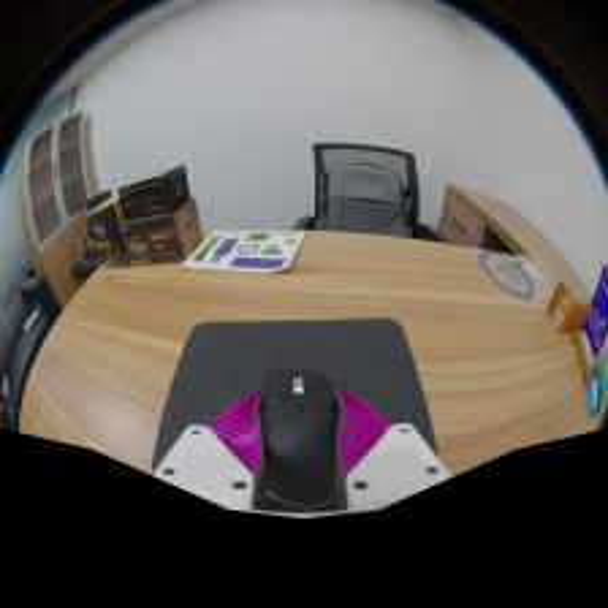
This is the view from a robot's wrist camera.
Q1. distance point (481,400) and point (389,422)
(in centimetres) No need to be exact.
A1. 12 centimeters

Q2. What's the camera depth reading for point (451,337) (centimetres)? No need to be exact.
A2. 25 centimeters

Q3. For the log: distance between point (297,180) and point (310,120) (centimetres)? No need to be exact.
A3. 42 centimeters

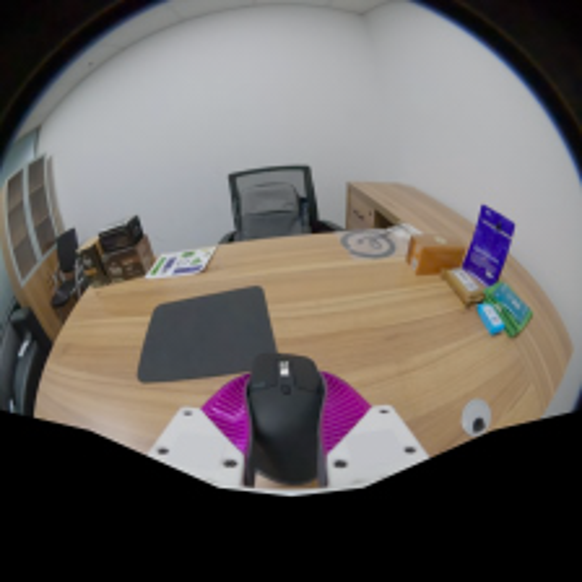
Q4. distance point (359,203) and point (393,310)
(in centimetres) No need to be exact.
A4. 95 centimeters

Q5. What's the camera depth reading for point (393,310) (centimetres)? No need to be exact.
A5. 41 centimeters

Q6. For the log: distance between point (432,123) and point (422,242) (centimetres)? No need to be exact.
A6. 109 centimeters

